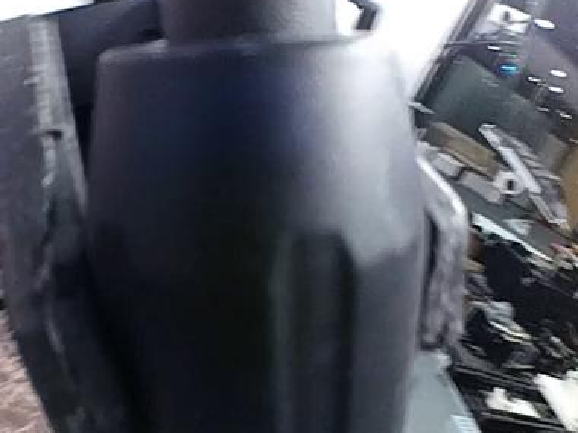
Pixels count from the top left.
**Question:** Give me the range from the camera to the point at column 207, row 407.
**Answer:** 4.5 centimeters

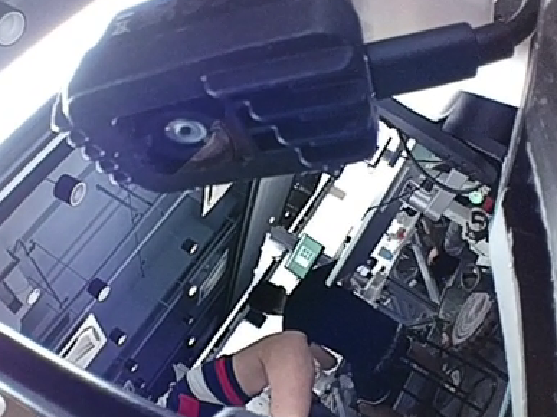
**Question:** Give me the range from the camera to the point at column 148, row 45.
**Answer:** 7.2 centimeters

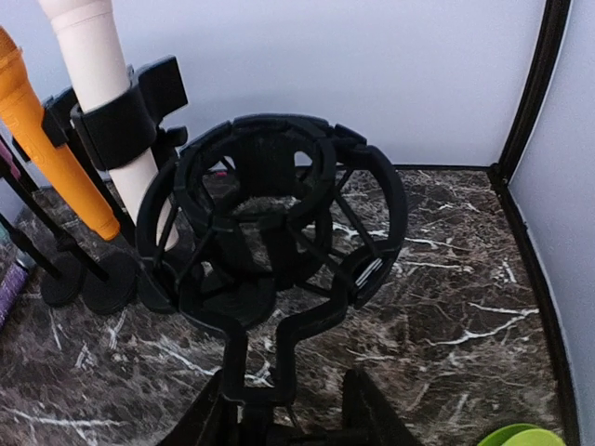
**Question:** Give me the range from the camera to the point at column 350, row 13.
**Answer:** 38.5 centimeters

